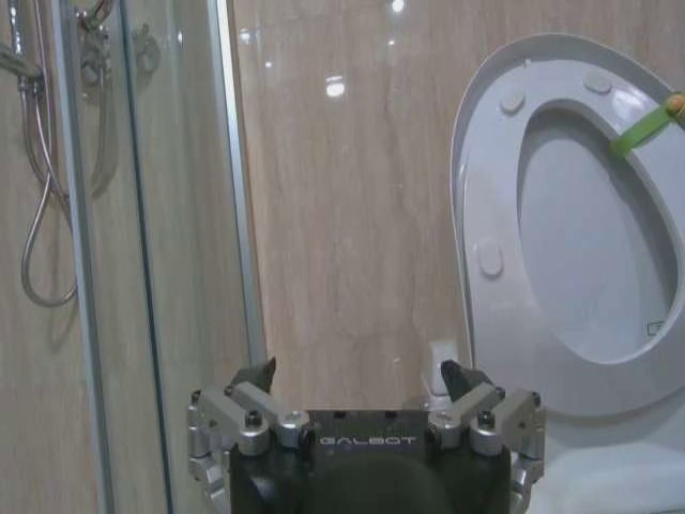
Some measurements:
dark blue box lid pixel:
Dark blue box lid not visible
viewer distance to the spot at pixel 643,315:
520 millimeters
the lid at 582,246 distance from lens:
543 millimeters
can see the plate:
No
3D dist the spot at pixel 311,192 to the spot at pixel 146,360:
504 millimeters
